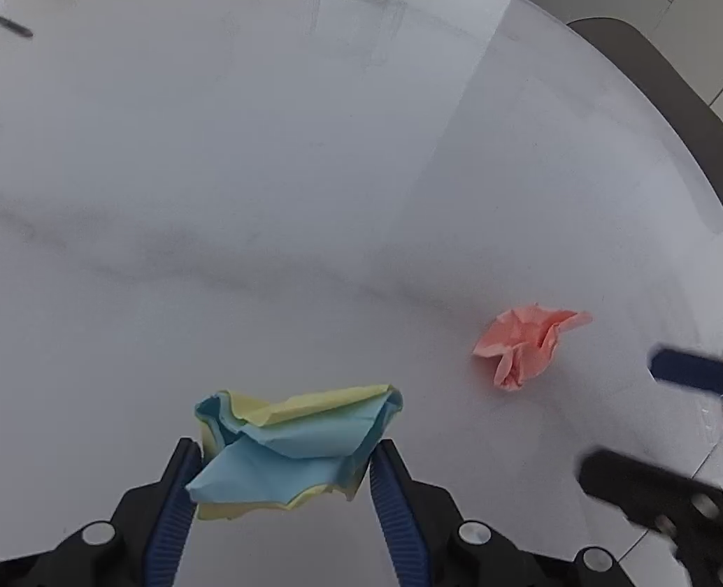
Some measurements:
- camera-to-white round table @ (221, 175) distance: 22 centimeters.
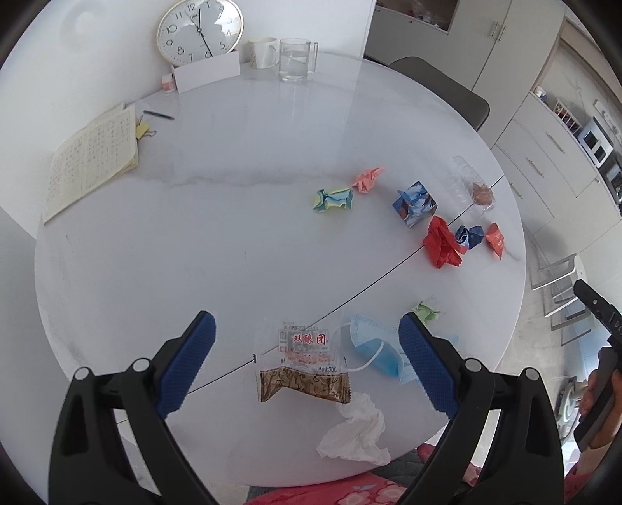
- camera-to-blue cube box @ (415, 204) distance: 34 centimeters.
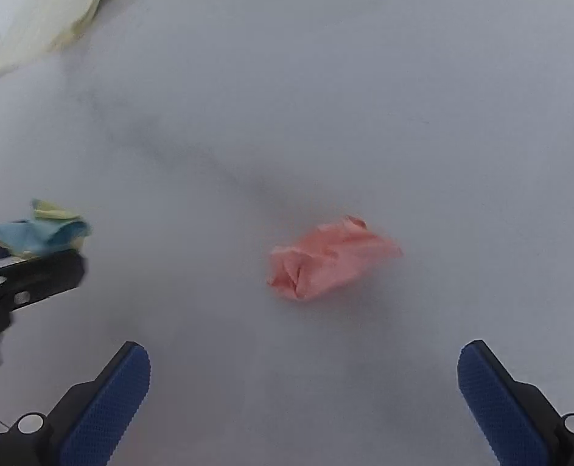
- camera-to-point at (330, 219) distance: 19 centimeters.
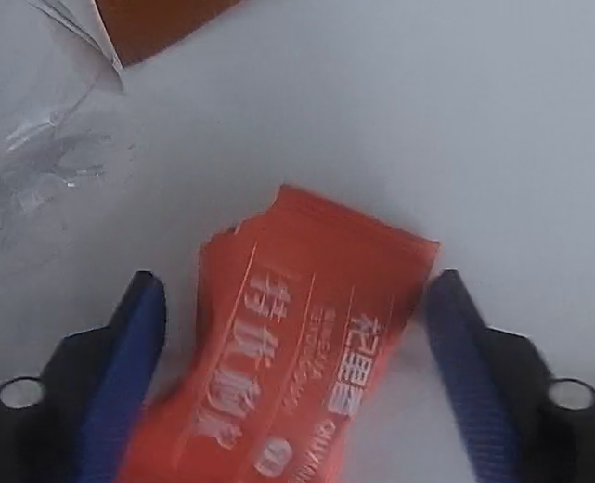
- camera-to-orange snack packet @ (296, 365) distance: 11 centimeters.
